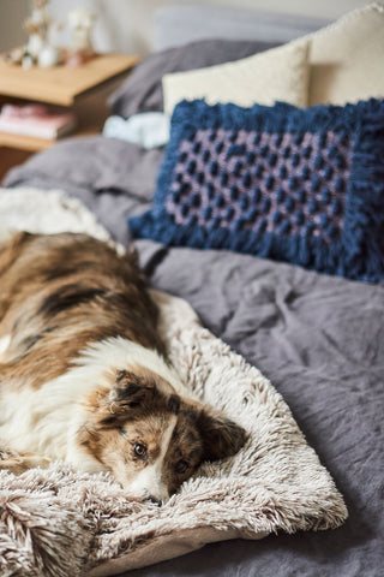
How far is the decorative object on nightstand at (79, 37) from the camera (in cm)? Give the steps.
Edge pixels: (81, 8), (79, 65)
True size ≈ 33.7 cm
Size in pixels = sqrt((81 - 79)^2 + (65 - 8)^2) = 57 px
Focal length ≈ 590 px
Distance = focal length * true size / size in pixels = 590 * 33.7 / 57 = 348.8 cm
